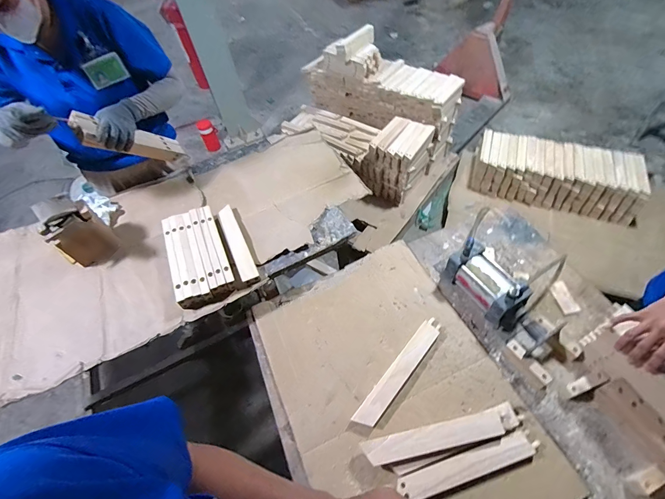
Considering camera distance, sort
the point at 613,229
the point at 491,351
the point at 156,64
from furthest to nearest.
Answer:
the point at 613,229 → the point at 156,64 → the point at 491,351

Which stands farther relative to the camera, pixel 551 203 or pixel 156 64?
pixel 551 203

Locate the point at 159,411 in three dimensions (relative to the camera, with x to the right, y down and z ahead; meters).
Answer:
(-0.198, 0.185, 0.380)

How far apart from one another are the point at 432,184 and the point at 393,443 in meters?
1.62

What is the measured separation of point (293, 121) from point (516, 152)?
1325 millimetres

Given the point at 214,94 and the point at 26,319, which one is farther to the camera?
the point at 214,94

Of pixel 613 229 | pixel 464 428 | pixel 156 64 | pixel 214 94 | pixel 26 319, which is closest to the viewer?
pixel 464 428

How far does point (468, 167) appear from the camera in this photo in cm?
210.8

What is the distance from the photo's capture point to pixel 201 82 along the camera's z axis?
231.3 cm

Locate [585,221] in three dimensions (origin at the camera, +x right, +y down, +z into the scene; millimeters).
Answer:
(1381, -152, 1814)

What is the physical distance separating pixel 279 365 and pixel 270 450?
66.9cm

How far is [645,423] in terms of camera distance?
0.64 meters

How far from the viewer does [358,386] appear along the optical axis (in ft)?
2.52

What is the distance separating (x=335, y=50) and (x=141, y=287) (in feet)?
5.28

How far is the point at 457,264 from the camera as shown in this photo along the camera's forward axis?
33.43 inches

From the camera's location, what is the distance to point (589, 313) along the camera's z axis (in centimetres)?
83.5

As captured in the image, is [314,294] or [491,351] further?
[314,294]

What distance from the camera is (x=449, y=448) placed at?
0.66 metres

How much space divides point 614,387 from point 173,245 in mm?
1094

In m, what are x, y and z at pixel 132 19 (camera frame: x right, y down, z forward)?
(-0.540, -0.621, 0.896)

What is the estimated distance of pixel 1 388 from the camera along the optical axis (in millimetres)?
793

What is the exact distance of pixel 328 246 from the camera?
0.92m

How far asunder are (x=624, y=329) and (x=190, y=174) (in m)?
1.25
